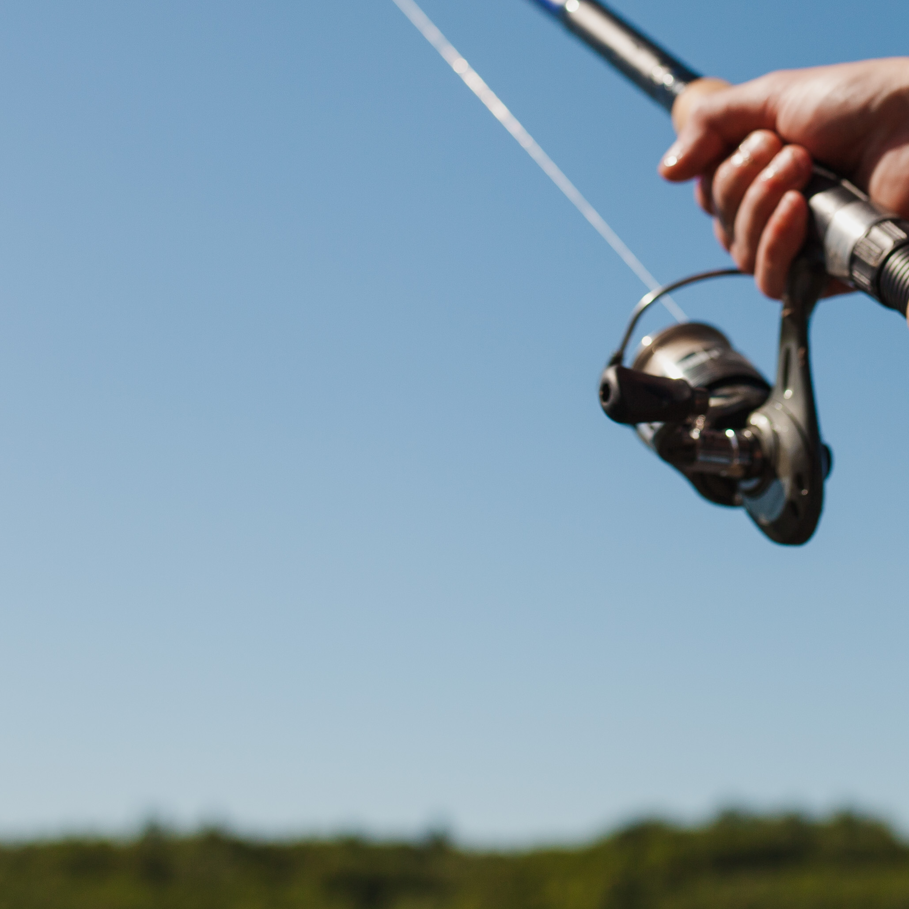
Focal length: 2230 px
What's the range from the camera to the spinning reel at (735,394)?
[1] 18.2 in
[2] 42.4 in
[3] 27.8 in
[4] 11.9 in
2
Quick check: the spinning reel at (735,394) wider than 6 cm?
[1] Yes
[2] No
1
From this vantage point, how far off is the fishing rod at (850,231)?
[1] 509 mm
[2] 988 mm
2
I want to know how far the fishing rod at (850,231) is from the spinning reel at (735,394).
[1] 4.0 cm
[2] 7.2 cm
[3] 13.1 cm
3
